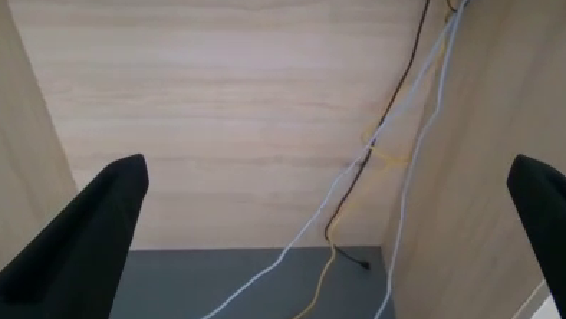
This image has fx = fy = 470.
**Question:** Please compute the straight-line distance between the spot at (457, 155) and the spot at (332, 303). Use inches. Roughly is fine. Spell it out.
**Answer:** twenty inches

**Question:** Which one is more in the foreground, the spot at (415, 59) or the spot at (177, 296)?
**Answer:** the spot at (415, 59)

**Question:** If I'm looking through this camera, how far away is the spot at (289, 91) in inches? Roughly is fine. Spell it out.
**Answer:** thirty-seven inches

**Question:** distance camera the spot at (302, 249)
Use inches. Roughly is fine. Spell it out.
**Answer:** fifty inches

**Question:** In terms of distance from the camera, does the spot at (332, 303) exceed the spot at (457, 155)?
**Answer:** yep

